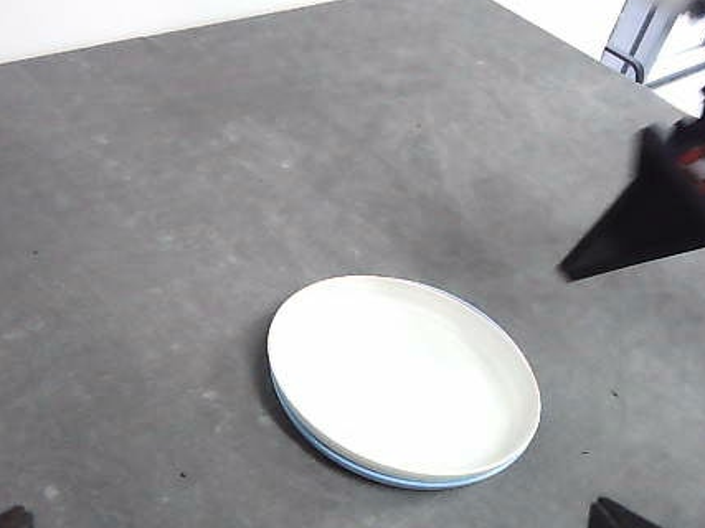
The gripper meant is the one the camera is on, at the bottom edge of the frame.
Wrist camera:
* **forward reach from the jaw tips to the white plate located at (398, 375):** 41 cm
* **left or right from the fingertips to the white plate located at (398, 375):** Right
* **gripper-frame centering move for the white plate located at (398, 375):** 6 cm right, 15 cm down
